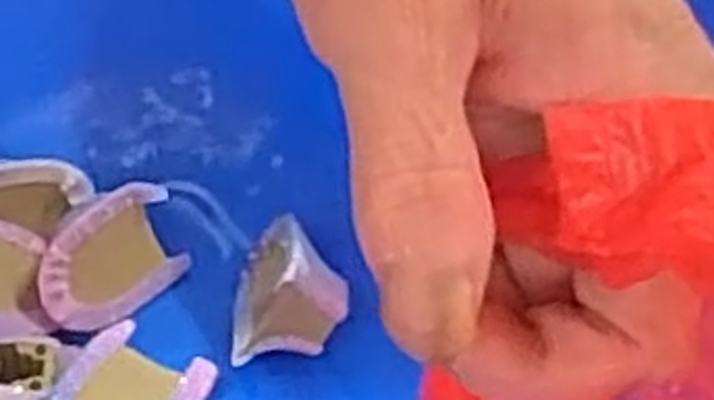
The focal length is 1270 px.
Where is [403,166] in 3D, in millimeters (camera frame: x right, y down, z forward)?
(7, -5, 177)

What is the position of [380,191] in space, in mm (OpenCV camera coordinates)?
(3, -1, 180)

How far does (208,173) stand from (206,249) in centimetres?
3.7

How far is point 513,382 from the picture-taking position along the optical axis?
0.21m

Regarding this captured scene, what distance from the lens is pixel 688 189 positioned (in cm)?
17.1

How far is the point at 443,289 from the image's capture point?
7.09 inches

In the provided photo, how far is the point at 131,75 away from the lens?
1.647ft

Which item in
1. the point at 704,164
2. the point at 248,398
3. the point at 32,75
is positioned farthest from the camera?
the point at 32,75

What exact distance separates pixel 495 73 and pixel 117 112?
0.34 m

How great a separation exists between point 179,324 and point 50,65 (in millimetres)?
113

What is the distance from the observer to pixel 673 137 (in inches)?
6.95

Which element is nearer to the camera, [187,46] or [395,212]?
[395,212]

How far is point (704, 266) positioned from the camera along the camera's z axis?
0.570 feet

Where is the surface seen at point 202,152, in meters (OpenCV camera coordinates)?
(-0.061, -0.019, 0.505)

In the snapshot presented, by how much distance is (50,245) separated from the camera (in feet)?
1.44

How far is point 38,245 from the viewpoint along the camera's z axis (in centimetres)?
45.7

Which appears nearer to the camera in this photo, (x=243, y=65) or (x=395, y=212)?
(x=395, y=212)

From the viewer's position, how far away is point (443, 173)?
0.586ft

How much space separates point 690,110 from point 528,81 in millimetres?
24

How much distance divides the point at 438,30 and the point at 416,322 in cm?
4.2

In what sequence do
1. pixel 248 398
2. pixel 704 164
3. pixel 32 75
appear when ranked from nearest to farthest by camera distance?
pixel 704 164 → pixel 248 398 → pixel 32 75

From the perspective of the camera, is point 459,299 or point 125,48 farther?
point 125,48
